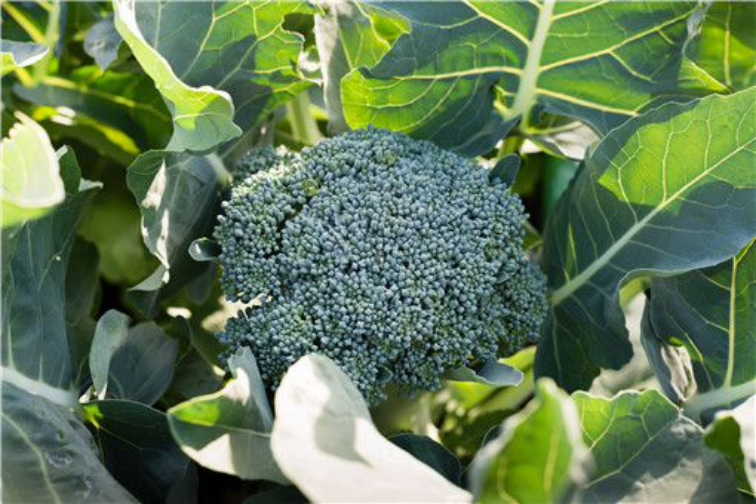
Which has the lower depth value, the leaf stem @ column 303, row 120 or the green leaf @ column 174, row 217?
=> The green leaf
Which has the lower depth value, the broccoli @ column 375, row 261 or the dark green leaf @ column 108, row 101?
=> The broccoli
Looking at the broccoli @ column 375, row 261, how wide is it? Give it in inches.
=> 5.4 inches
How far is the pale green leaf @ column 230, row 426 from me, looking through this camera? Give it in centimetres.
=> 37.7 centimetres
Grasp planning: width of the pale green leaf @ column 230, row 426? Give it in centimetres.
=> 4.3 centimetres
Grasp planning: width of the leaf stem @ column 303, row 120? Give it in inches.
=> 0.5 inches
